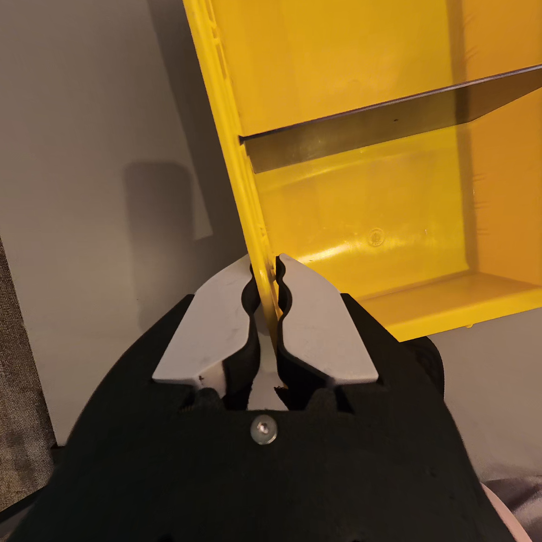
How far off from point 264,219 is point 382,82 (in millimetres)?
139

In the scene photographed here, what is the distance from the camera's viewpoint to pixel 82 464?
0.157ft

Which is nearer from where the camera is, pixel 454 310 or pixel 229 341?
pixel 229 341

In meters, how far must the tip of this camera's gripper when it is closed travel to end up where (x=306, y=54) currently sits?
0.157

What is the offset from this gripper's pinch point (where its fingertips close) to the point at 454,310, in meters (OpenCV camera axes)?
(0.134, 0.038, 0.022)

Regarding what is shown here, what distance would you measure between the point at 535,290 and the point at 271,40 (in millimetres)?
263

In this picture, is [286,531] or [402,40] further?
[402,40]

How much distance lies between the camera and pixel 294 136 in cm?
13.5

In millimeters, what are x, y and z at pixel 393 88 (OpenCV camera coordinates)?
(96, -143, 178)

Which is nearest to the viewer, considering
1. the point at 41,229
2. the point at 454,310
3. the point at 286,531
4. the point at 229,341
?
the point at 286,531

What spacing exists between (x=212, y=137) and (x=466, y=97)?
171 mm

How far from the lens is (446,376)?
23.5cm

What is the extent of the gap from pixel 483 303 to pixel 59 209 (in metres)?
0.335

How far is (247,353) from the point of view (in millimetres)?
72

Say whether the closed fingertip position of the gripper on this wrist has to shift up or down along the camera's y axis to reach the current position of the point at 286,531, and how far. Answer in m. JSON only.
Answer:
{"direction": "down", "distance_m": 0.052}

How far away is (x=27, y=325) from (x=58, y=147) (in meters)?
0.153

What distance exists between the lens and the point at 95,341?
0.206 m

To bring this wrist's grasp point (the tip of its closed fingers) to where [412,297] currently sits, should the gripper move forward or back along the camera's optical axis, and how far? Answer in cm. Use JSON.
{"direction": "forward", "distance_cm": 4.8}

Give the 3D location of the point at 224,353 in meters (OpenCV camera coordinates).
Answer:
(-0.014, 0.025, 0.070)

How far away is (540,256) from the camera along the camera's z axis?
162 millimetres

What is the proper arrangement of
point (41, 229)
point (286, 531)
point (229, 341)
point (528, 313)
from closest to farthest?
1. point (286, 531)
2. point (229, 341)
3. point (41, 229)
4. point (528, 313)

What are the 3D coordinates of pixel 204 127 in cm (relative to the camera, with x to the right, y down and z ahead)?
(-5.2, -11.4, 18.0)

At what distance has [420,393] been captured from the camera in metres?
0.060

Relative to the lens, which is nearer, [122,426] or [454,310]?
[122,426]

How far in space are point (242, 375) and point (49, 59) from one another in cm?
25.9

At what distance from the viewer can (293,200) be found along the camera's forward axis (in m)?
0.189

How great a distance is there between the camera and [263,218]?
0.189 metres
